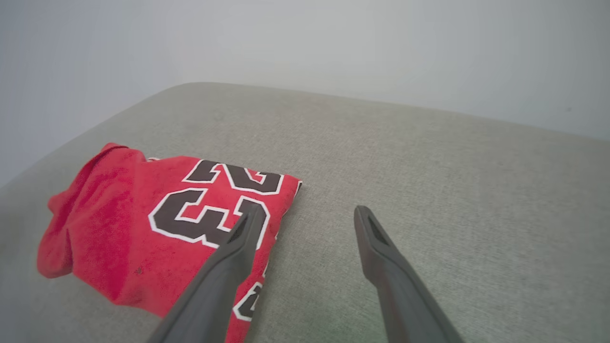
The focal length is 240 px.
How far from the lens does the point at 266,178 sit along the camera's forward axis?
20.2cm

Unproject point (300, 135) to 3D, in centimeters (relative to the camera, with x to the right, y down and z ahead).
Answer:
(-0.4, -4.9, 31.4)

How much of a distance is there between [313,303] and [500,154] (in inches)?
9.76

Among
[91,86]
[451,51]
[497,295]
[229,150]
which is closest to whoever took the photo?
[497,295]

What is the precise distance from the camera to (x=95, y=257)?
0.513ft

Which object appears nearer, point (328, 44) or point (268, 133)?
point (268, 133)

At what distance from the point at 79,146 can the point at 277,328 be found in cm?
48.6

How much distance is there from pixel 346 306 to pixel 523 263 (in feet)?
0.438

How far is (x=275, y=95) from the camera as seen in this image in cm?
43.8

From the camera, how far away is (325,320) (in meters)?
0.159

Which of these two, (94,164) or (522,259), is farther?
(94,164)

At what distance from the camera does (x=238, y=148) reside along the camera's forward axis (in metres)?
0.312

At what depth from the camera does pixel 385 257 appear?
0.077 meters

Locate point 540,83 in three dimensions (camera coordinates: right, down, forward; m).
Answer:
(0.428, -0.160, 0.408)

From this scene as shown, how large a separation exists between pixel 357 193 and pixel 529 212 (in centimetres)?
14.4

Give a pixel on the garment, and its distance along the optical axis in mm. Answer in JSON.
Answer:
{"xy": [157, 223], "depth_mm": 165}

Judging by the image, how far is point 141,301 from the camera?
5.70 inches

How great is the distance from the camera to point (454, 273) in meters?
0.168
